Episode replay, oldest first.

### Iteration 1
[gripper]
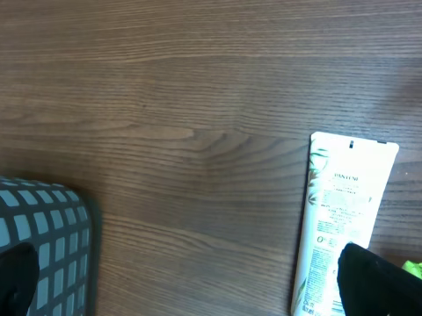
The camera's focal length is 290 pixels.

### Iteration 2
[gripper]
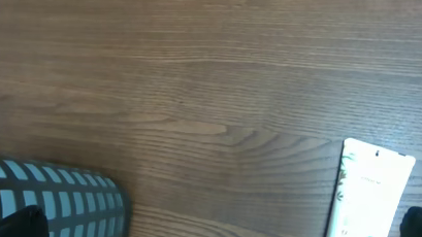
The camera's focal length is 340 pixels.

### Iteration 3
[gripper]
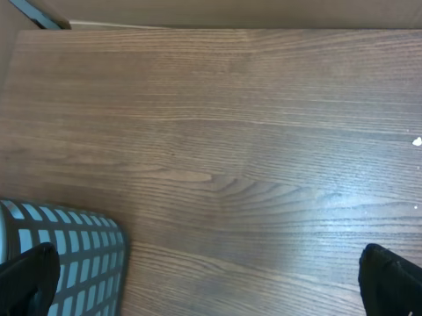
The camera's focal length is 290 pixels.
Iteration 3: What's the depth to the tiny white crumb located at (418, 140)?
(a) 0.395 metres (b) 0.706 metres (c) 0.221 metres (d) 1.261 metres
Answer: a
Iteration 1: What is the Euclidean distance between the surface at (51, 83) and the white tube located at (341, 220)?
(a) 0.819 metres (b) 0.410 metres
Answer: b
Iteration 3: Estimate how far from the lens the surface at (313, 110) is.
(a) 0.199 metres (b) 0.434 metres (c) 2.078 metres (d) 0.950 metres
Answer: b
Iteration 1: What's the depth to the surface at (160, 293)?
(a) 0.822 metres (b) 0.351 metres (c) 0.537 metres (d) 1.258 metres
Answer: b
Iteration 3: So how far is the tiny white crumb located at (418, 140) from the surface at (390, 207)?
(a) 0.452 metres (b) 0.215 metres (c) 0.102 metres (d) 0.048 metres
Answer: c
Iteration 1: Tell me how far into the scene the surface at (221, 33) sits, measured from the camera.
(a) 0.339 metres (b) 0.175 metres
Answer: a
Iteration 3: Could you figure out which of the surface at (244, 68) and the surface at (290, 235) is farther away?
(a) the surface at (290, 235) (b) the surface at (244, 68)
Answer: b
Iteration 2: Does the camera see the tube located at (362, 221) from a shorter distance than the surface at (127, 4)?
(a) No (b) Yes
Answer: b
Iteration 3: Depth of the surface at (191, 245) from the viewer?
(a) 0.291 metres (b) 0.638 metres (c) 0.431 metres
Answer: c
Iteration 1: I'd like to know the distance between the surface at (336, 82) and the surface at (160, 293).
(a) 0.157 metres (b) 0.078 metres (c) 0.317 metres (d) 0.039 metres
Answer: c
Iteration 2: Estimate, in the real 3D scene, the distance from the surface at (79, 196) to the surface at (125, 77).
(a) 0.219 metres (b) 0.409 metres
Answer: a
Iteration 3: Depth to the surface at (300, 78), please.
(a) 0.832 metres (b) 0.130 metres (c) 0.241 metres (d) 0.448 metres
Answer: d
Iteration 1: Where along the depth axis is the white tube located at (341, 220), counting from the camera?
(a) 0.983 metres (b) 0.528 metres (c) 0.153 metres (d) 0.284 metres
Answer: d
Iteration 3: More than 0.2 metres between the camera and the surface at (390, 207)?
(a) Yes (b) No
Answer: a
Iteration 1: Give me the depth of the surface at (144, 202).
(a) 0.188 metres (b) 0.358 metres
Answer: b
